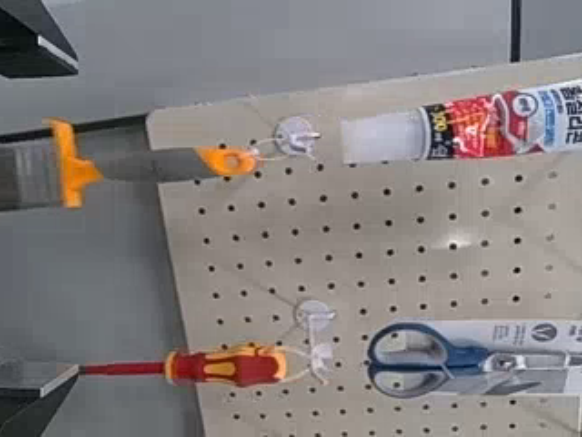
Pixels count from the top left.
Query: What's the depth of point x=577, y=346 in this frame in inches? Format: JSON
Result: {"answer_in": 11.8}
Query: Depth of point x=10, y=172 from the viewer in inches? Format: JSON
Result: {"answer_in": 11.0}
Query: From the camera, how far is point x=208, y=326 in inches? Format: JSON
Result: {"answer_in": 15.9}
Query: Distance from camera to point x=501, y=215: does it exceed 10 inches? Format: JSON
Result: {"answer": true}
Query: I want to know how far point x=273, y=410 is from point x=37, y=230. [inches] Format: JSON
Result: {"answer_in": 12.8}
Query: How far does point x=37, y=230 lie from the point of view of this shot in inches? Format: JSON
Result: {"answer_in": 16.4}
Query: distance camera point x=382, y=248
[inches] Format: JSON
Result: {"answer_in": 14.9}
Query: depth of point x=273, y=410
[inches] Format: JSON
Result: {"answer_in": 16.7}
